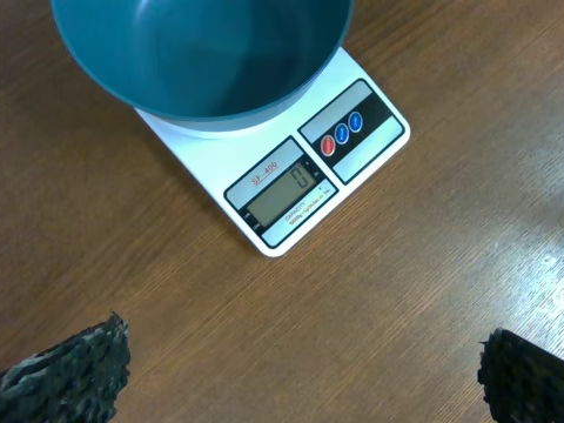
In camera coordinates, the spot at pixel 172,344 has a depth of 287 mm.
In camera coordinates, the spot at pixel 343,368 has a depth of 283 mm.
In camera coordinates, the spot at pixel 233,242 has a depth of 298 mm.
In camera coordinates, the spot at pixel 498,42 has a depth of 324 mm.
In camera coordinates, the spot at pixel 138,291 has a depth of 294 mm.
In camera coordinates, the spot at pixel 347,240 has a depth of 298 mm.
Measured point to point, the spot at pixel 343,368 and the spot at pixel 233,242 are 127 mm apart.
